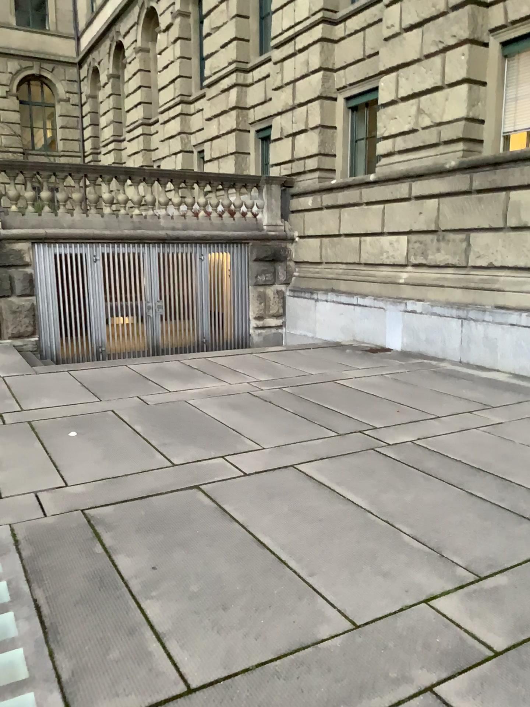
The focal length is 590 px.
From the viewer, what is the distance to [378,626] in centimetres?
241

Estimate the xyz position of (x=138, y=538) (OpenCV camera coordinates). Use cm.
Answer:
(-67, 103, 312)

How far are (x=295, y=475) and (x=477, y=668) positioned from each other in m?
1.98

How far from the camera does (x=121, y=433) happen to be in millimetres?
4820

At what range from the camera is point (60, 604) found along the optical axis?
2531mm

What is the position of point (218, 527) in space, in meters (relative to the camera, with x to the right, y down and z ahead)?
(-0.26, 1.01, 3.27)

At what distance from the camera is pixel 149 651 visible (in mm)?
2248

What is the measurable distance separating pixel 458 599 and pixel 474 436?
2368 millimetres

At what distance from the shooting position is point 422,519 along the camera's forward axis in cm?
335

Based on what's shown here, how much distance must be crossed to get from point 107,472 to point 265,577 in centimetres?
167

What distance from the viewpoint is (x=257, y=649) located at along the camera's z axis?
89.3 inches

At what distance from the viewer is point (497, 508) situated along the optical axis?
3.49 meters

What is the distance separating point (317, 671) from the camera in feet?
7.05

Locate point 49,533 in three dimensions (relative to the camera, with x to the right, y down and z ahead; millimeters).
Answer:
(-1153, 1008, 3154)

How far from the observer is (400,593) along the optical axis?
2635mm

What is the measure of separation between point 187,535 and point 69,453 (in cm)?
161
